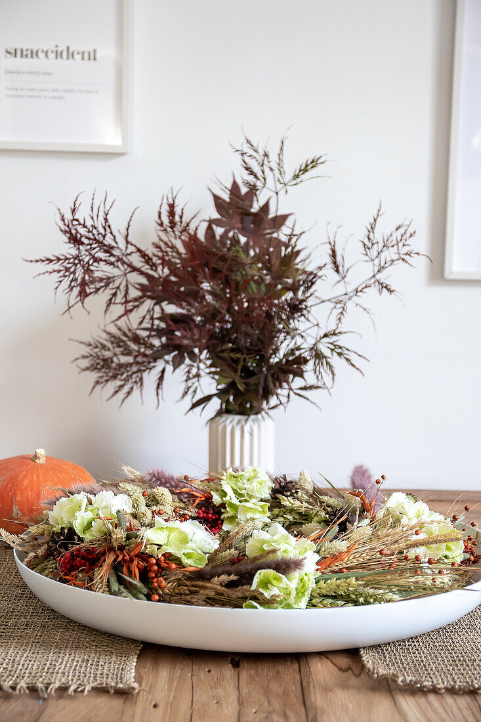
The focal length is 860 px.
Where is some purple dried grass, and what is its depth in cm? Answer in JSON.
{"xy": [250, 568], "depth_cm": 77.9}
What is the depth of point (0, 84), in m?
1.455
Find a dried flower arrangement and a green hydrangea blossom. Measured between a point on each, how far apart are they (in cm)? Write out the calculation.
Dried flower arrangement: at (224, 293), depth ≈ 111.9 cm
Green hydrangea blossom: at (87, 512), depth ≈ 86.6 cm
Gap in the image plane ≈ 27.6 cm
Depth gap = 111.9 - 86.6 = 25.3 cm
Distance = sqrt(gap in the image plane^2 + depth gap^2) = sqrt(27.6^2 + 25.3^2) = 37.4 cm
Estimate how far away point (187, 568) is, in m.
0.802
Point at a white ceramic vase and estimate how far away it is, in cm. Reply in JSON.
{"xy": [241, 442], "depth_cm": 120.3}
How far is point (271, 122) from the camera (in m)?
1.474
